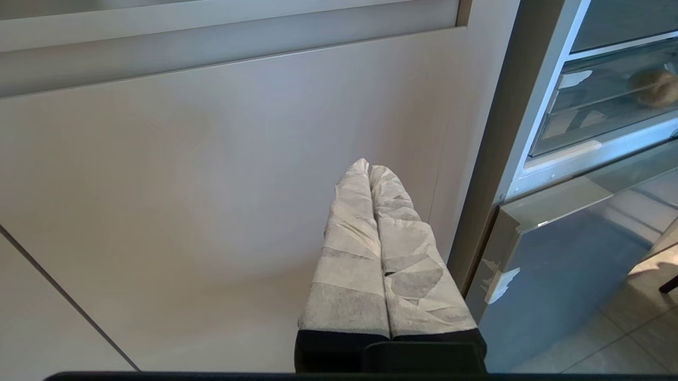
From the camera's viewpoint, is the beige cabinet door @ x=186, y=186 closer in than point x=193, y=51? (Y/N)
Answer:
N
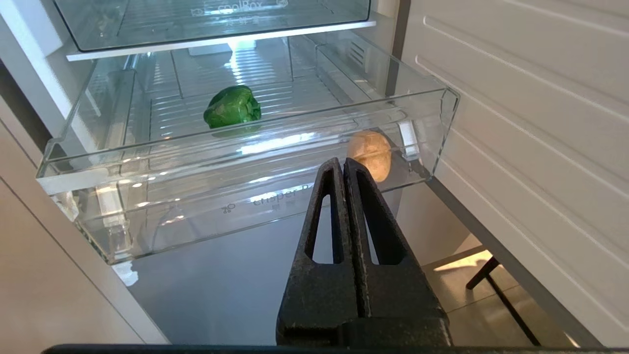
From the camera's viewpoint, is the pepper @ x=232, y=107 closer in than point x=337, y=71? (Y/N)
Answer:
Y
